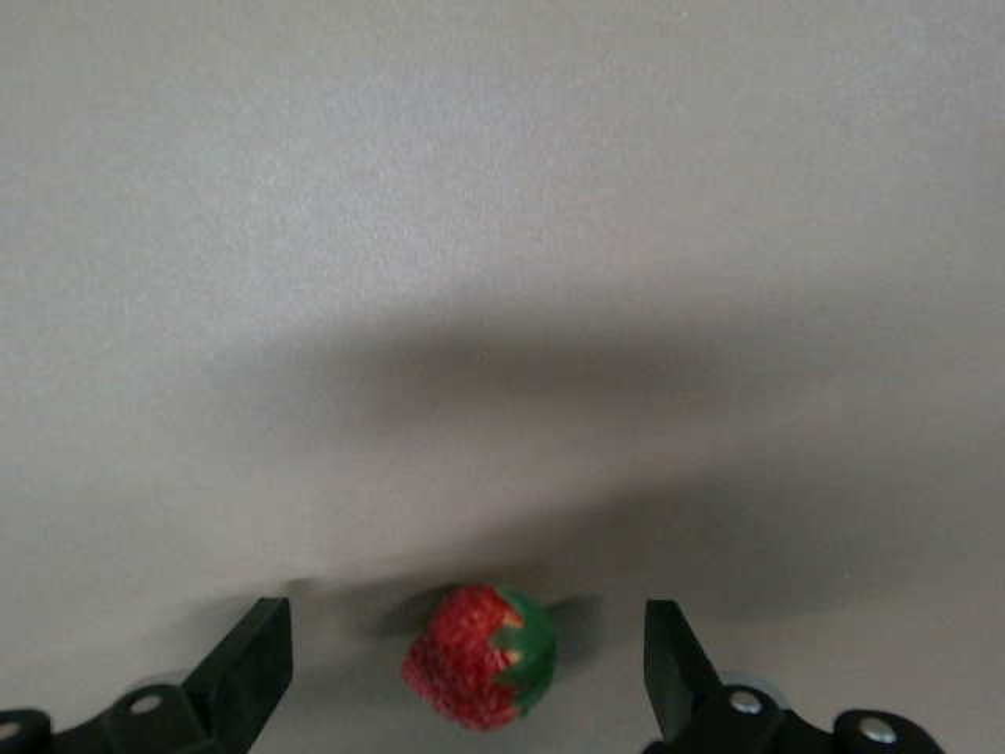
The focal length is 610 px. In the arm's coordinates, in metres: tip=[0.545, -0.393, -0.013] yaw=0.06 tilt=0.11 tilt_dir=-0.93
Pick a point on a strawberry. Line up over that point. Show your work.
Strawberry: at (479, 663)
Going straight down, the gripper lands at: (469, 614)
Gap right in the picture ≈ 0.002 m
Gap up in the picture ≈ 0.000 m
Picture right, in the arm's axes = (cos(yaw), sin(yaw)) = (cos(0.06), sin(0.06)) = (0.998, 0.060)
Picture up, in the arm's axes = (-sin(yaw), cos(yaw)) = (-0.060, 0.998)
Move = gap right × picture right + gap up × picture up = 0.002 × (0.998, 0.060) + 0.000 × (-0.060, 0.998) = (0.002, 0.000) m
New position = tip + move = (0.545, -0.393) + (0.002, 0.000) = (0.547, -0.393) m
Length of the move = √(0.002² + 0.000²) = 0.002 m
Lined up to begin with (within 0.02 m)? 0.002 < 0.02, so yes
